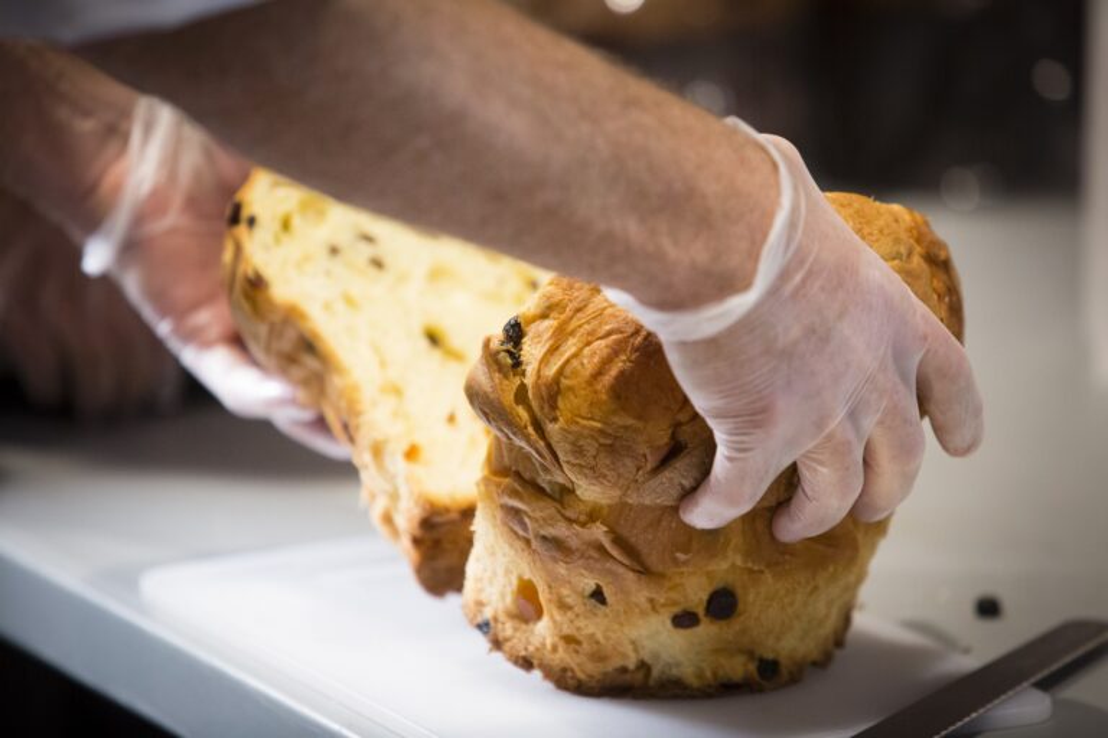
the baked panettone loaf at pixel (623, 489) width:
17 centimetres
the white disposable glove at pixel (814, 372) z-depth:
70 centimetres
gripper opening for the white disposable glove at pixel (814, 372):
10 centimetres
